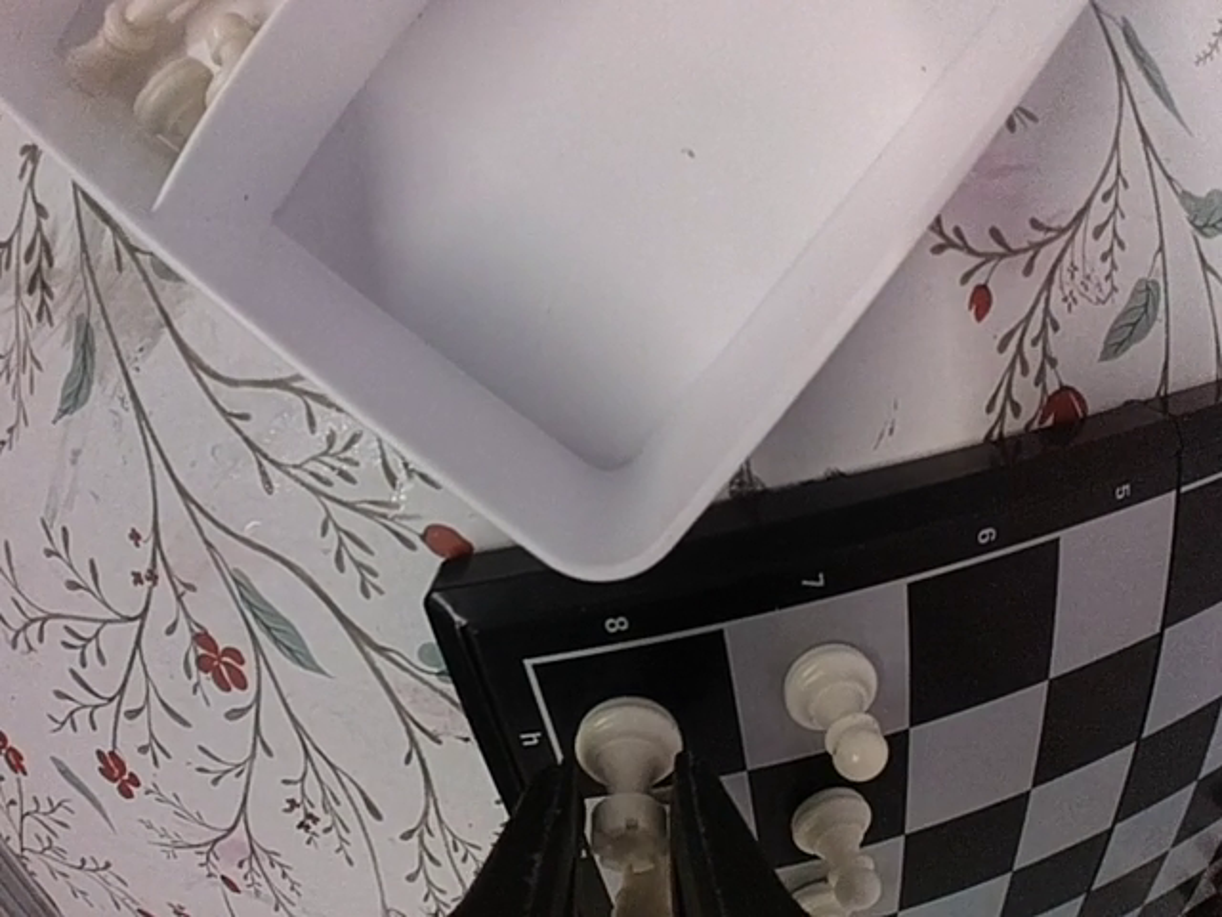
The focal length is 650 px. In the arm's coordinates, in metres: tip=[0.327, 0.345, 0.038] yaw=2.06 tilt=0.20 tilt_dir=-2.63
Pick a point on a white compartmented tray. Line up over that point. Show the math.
White compartmented tray: at (566, 237)
Going straight down, the gripper lands at: (622, 787)
Gap right in the picture ≈ -0.007 m
Gap up in the picture ≈ 0.083 m
Picture right, in the arm's axes = (cos(yaw), sin(yaw)) = (cos(2.06), sin(2.06)) = (-0.470, 0.883)
Picture up, in the arm's axes = (-sin(yaw), cos(yaw)) = (-0.883, -0.470)
Move = gap right × picture right + gap up × picture up = -0.007 × (-0.470, 0.883) + 0.083 × (-0.883, -0.470) = (-0.070, -0.045) m
New position = tip + move = (0.327, 0.345) + (-0.070, -0.045) = (0.257, 0.300) m
Length of the move = √((-0.070)² + (-0.045)²) = 0.083 m
Lined up already (within 0.02 m)? 0.083 ≥ 0.02, so no
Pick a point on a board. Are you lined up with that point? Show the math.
Board: at (1024, 583)
Going straight down, the gripper lands at: (622, 787)
Gap right in the picture ≈ 0.072 m
Gap up in the picture ≈ 0.025 m
Picture right, in the arm's axes = (cos(yaw), sin(yaw)) = (cos(2.06), sin(2.06)) = (-0.470, 0.883)
Picture up, in the arm's axes = (-sin(yaw), cos(yaw)) = (-0.883, -0.470)
Move = gap right × picture right + gap up × picture up = 0.072 × (-0.470, 0.883) + 0.025 × (-0.883, -0.470) = (-0.056, 0.052) m
New position = tip + move = (0.327, 0.345) + (-0.056, 0.052) = (0.271, 0.397) m
Length of the move = √((-0.056)² + 0.052²) = 0.076 m
Lined up (within 0.02 m)? 0.076 ≥ 0.02, so no
